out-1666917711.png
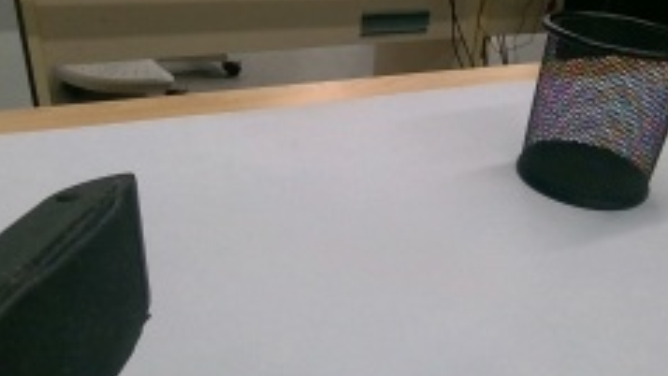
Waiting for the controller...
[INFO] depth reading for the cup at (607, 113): 33 cm
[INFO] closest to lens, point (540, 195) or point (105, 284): point (105, 284)
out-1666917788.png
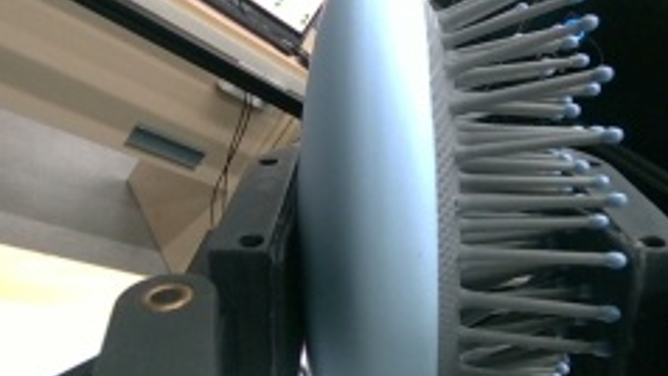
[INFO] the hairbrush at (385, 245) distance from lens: 7 cm
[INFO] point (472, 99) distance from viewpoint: 9 cm
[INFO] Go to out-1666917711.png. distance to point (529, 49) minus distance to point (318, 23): 31 cm
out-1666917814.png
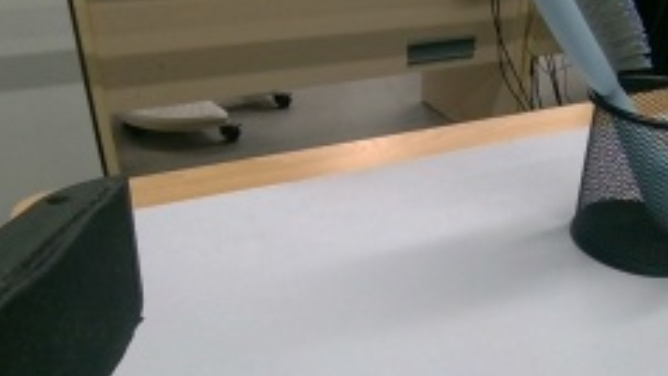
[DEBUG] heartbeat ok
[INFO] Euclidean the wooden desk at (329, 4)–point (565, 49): 126 cm
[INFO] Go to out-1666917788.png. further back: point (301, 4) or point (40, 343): point (301, 4)
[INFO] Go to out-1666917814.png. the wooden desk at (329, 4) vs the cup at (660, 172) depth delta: 118 cm
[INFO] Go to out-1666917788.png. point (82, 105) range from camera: 146 cm
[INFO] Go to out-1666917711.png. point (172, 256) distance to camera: 30 cm
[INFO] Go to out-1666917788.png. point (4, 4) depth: 126 cm
